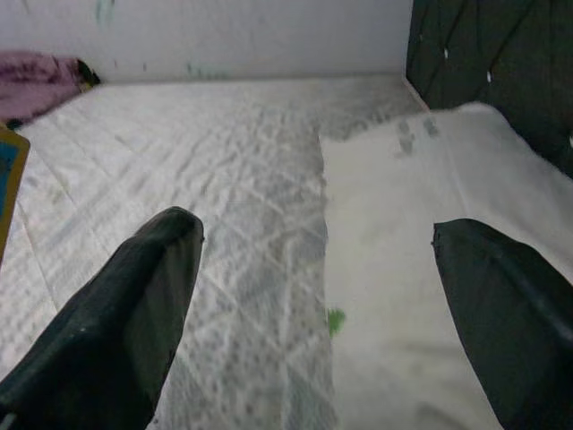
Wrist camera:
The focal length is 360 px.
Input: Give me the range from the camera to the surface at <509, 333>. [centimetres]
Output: 7.1 cm.
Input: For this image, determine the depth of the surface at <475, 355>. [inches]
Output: 3.3 in.
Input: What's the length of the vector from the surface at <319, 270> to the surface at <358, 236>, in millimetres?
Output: 146 mm.
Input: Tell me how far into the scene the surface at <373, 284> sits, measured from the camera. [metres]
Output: 0.379 m.
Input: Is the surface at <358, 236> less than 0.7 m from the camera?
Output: Yes.
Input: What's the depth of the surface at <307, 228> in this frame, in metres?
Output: 0.660 m.
